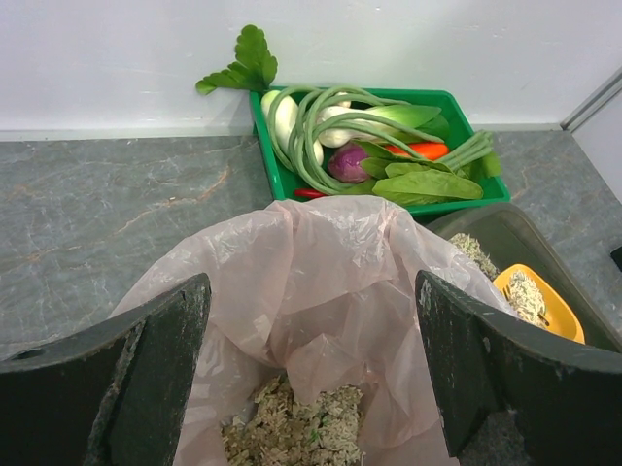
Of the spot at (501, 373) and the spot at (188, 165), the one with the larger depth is the spot at (188, 165).
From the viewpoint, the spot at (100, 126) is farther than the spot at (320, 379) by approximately 20 cm.
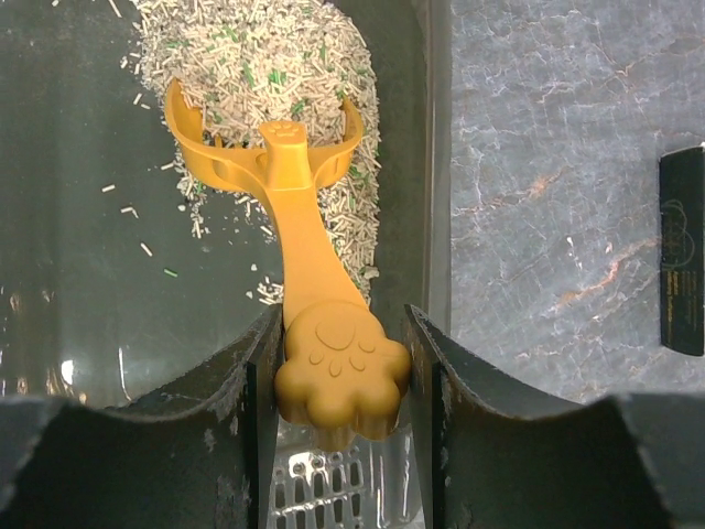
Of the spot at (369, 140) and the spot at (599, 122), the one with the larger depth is the spot at (599, 122).
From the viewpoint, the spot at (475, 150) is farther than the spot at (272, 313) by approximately 20 cm.
